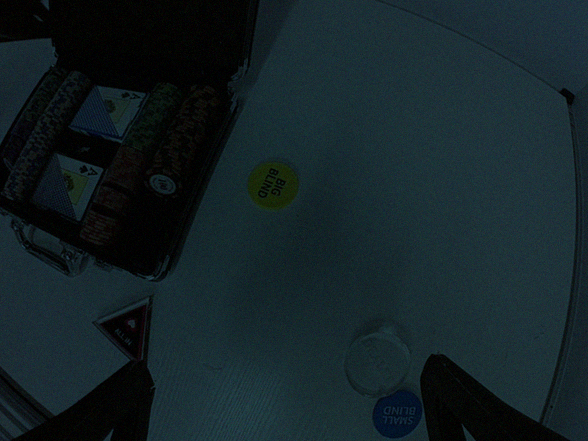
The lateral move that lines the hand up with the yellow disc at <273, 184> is 1.0 centimetres to the left.
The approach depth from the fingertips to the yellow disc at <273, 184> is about 23.1 centimetres.
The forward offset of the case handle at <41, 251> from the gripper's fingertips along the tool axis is 17.8 centimetres.
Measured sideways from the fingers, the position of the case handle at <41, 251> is 27.3 centimetres to the left.
